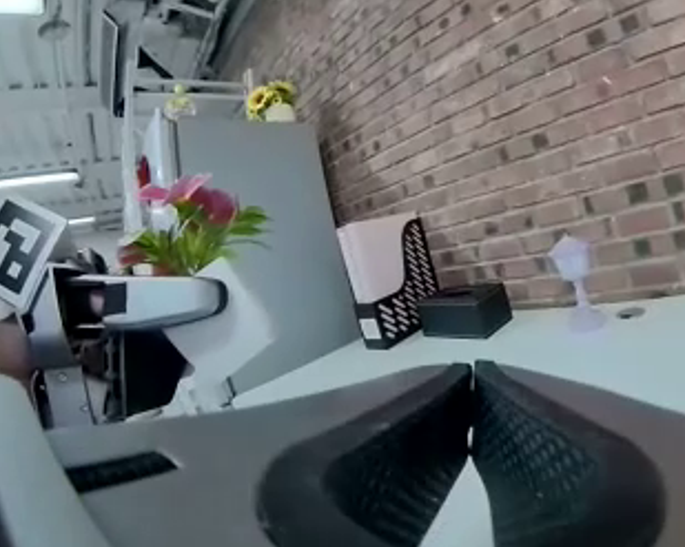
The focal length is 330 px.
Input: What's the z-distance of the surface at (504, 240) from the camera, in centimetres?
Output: Approximately 78.5cm
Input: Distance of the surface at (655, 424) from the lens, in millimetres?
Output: Approximately 53mm
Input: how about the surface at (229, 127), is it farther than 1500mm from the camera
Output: No
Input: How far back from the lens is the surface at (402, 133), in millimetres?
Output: Approximately 984mm
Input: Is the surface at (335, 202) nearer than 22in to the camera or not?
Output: No
